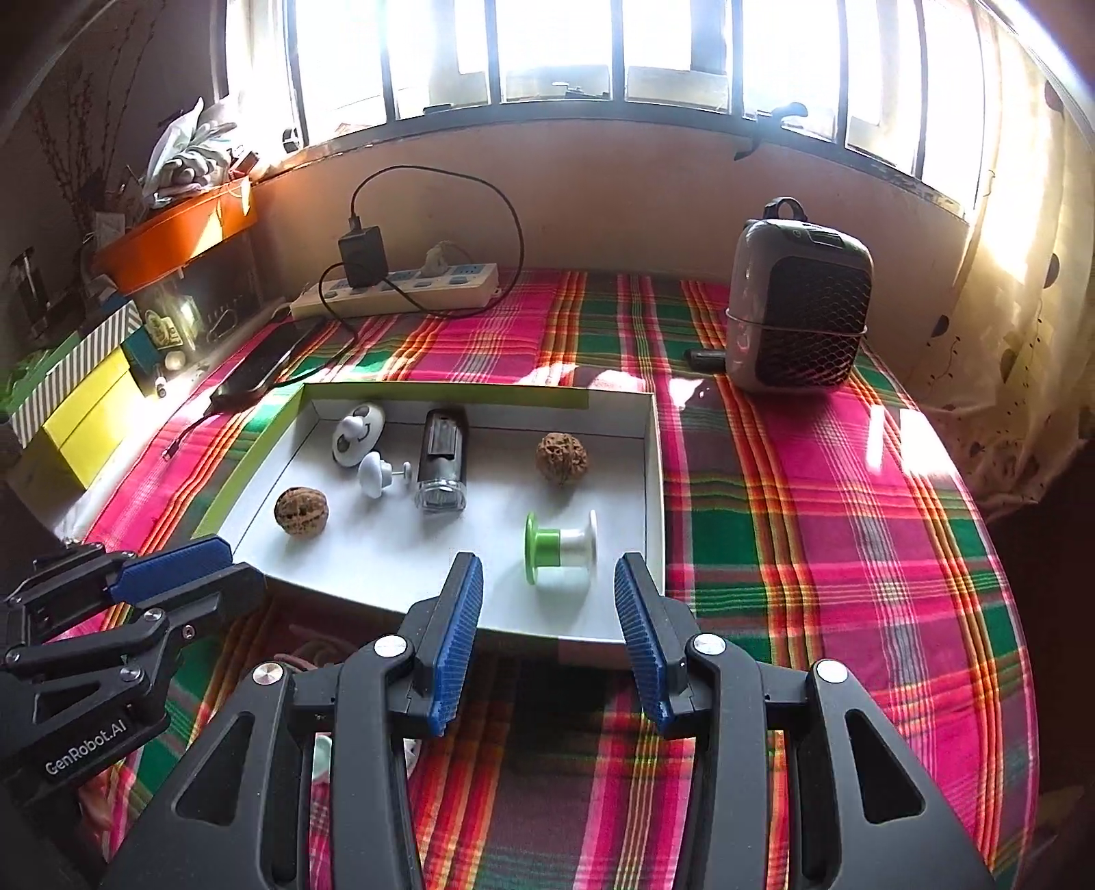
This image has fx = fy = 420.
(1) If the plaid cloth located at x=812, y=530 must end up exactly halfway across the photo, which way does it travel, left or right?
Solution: left
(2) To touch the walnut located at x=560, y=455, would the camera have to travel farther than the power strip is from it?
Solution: no
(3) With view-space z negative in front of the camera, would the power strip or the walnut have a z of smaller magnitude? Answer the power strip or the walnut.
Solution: the walnut
